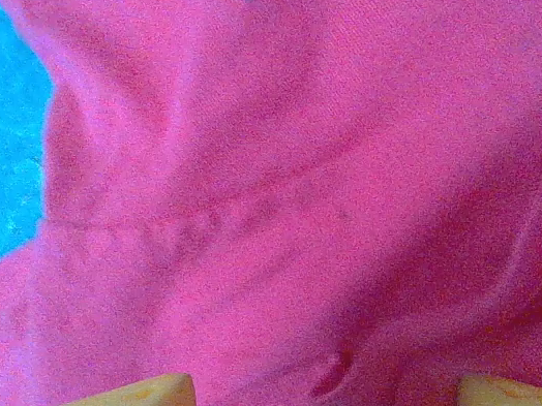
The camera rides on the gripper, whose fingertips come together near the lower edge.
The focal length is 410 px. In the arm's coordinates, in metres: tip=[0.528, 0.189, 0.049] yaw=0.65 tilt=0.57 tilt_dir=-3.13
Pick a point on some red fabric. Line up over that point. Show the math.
Red fabric: at (327, 206)
Where the gripper would land: (358, 359)
Gap right in the image ≈ -0.011 m
Gap up in the image ≈ 0.041 m
Image right, in the arm's axes = (cos(yaw), sin(yaw)) = (cos(0.65), sin(0.65)) = (0.796, 0.605)
Image up, in the arm's axes = (-sin(yaw), cos(yaw)) = (-0.605, 0.796)
Move = gap right × image right + gap up × image up = -0.011 × (0.796, 0.605) + 0.041 × (-0.605, 0.796) = (-0.034, 0.026) m
Target = tip + move = (0.528, 0.189) + (-0.034, 0.026) = (0.494, 0.215) m
Distance to move = √((-0.034)² + 0.026²) = 0.043 m
Lined up before moving (within 0.02 m)? 0.043 ≥ 0.02, so no
